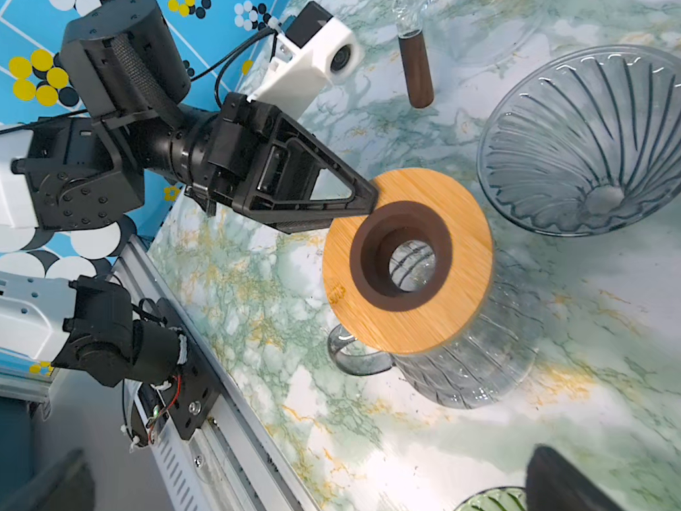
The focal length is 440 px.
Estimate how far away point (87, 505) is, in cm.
10.5
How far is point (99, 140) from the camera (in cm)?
31.6
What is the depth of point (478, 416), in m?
0.30
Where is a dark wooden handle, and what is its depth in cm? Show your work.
Position in the image: (414, 55)
Endpoints: (410, 35), (423, 107)
Size in pixels = sqrt((423 - 410)**2 + (107 - 35)**2) = 73 px
True size ~ 6.0 cm
Depth = focal length * true size / size in pixels = 440 * 6.0 / 73 = 36.2 cm
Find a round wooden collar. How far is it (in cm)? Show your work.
Position in the image: (427, 209)
Endpoints: (346, 328), (473, 197)
Size in pixels = sqrt((473 - 346)**2 + (328 - 197)**2) = 182 px
True size ~ 10.1 cm
Depth = focal length * true size / size in pixels = 440 * 10.1 / 182 = 24.4 cm
